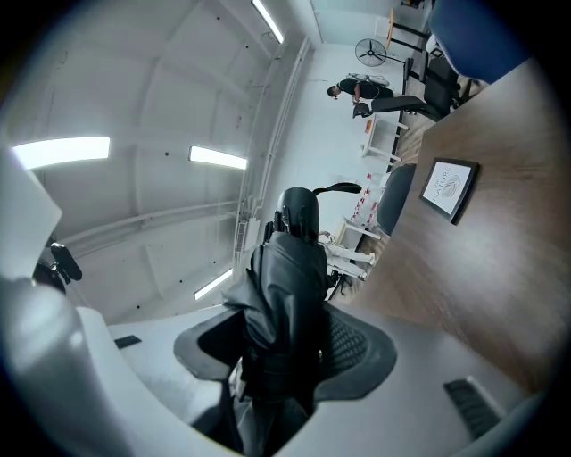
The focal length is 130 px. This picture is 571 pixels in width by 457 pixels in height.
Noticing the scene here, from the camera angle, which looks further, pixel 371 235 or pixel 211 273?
pixel 211 273

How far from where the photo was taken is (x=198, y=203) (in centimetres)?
242.2

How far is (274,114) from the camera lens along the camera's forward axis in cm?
267.8

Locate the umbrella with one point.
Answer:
(288,277)

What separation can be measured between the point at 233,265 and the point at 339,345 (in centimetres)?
353.5

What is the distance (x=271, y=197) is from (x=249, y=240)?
1250 millimetres

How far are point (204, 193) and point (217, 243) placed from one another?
1.276 m

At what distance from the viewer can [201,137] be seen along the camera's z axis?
1940mm

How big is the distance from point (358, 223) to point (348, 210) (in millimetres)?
367

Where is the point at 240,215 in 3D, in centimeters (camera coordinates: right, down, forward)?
(-108.8, -44.9, 316.4)

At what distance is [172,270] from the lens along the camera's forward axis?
217.8 cm

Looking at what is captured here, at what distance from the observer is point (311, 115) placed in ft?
8.111

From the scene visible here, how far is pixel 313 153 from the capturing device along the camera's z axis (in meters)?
2.742

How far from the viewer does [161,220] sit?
1797mm

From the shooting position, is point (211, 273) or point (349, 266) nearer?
point (349, 266)

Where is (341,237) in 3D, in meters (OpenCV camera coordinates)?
(1.000, 0.068, 2.309)

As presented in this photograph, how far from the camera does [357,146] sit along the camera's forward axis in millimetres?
2363

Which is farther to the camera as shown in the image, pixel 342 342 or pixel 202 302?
pixel 202 302
